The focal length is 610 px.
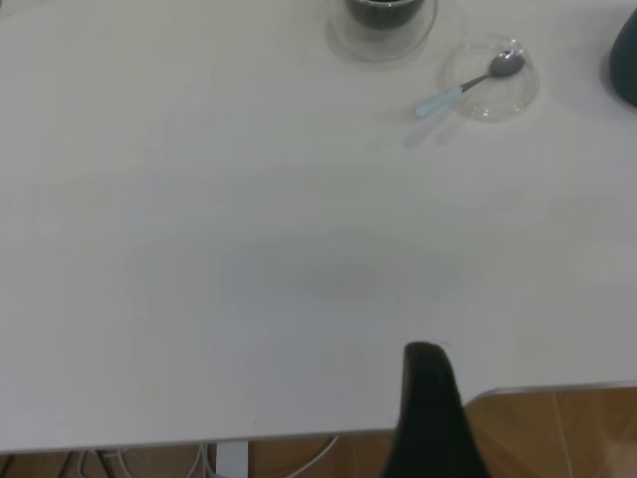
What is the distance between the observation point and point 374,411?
0.323 ft

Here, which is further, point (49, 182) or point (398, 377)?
point (49, 182)

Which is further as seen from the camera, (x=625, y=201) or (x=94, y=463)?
(x=94, y=463)

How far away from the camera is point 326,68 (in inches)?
23.23

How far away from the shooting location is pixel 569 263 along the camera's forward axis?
493 millimetres

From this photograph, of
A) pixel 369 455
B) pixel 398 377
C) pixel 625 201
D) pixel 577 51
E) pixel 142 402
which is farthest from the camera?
pixel 577 51

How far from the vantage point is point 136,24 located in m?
0.622

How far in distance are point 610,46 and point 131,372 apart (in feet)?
1.706

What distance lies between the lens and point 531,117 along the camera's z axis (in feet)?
1.824

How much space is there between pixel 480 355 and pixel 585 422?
0.955 metres

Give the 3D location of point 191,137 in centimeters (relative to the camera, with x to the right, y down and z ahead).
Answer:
(-11.5, -9.2, 55.9)

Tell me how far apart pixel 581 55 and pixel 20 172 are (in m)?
0.522

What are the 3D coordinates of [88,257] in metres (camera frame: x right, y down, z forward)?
(-0.187, 0.015, 0.509)

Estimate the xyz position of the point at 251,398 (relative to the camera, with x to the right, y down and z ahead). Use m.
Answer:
(-0.049, 0.118, 0.454)

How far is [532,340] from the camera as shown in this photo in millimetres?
466

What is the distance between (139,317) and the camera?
1.589 ft

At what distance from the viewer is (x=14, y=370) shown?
46.9 centimetres

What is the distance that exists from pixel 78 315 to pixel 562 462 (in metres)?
1.081

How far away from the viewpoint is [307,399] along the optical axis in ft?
1.485

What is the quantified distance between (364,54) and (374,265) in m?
0.222

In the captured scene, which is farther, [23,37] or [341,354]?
[23,37]

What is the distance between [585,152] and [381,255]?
0.671ft

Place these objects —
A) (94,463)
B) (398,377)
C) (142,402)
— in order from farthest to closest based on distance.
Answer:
(94,463) > (142,402) > (398,377)
